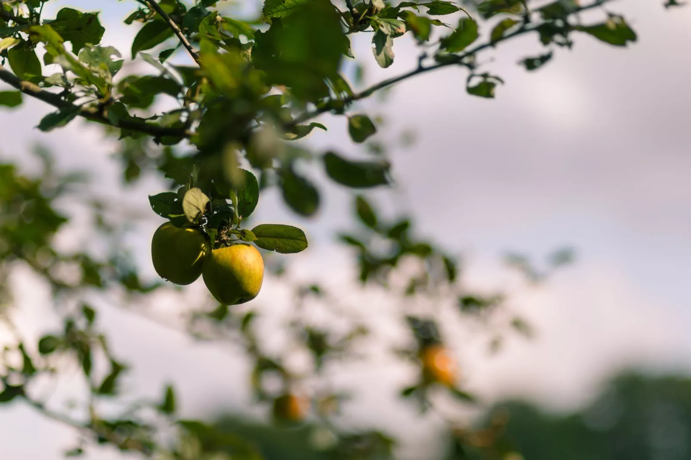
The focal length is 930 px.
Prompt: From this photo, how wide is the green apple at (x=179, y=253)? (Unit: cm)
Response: Around 6.3 cm.

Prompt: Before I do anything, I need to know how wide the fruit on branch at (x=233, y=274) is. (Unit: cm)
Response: Around 6.5 cm.

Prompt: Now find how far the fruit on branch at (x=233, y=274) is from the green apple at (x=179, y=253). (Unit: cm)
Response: Around 6.0 cm.

